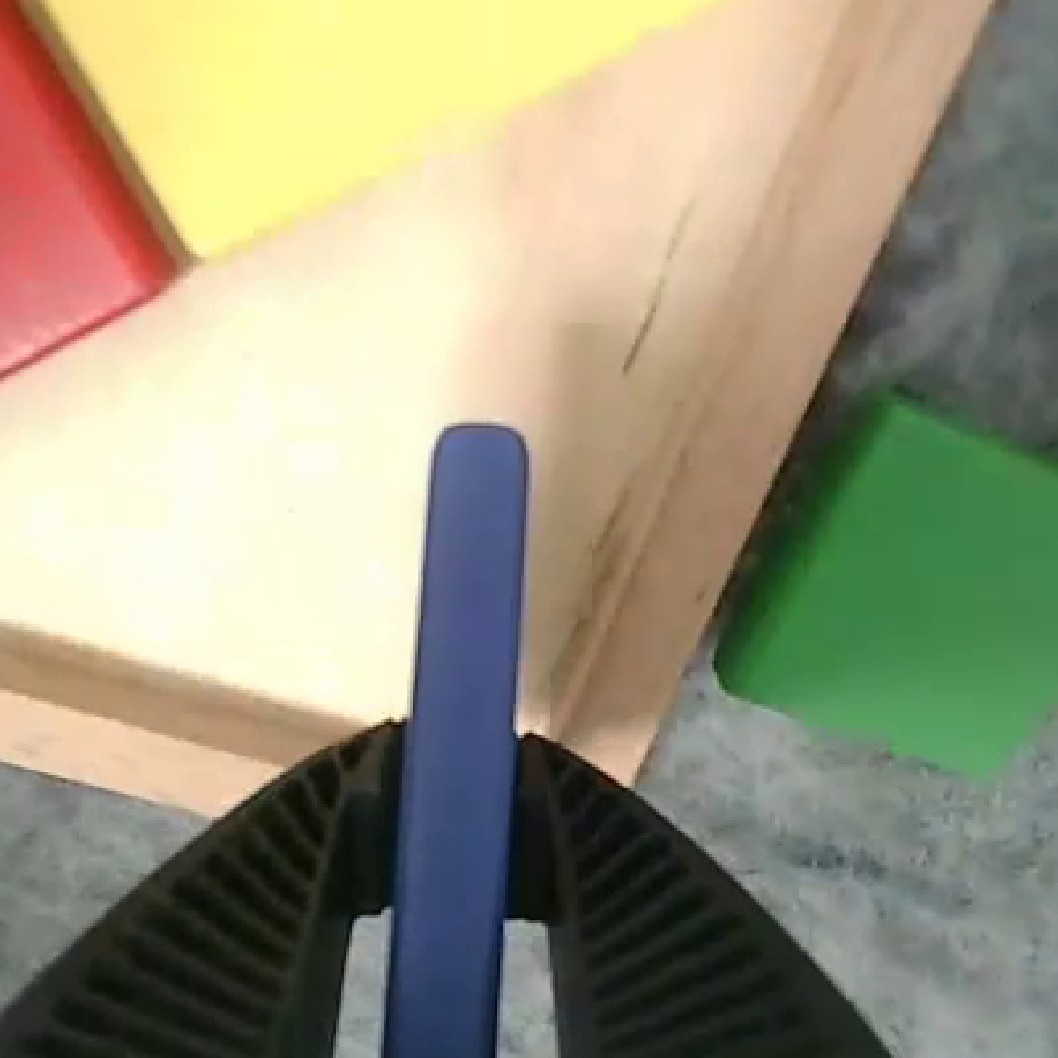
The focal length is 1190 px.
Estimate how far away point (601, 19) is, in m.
0.10
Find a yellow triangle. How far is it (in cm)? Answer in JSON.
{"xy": [374, 48], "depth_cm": 10.5}
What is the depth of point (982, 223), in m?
0.12
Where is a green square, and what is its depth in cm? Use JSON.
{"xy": [945, 580], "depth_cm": 12.6}
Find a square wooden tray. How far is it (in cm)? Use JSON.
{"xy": [771, 443], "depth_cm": 12.0}
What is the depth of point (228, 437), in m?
0.13
